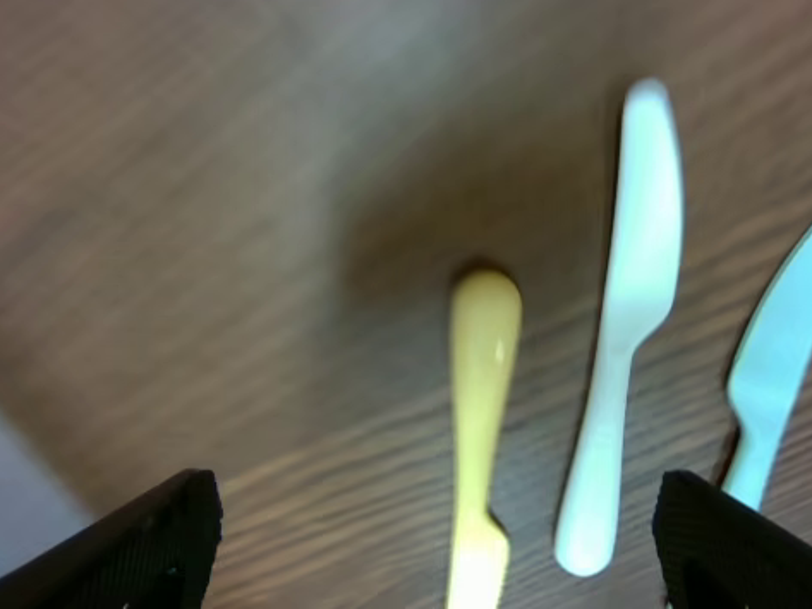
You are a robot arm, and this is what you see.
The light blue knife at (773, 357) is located 14.7 centimeters from the end effector's fingertips.
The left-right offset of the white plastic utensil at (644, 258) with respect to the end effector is 6.8 centimeters right.
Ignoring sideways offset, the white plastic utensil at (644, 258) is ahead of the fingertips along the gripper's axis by 9.3 centimeters.
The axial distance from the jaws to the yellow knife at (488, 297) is 9.1 centimeters.
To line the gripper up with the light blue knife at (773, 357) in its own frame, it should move 11.5 centimeters right and 2.4 centimeters down.
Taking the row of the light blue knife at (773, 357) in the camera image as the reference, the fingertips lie below it.
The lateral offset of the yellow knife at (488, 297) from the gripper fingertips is 1.9 centimeters right.
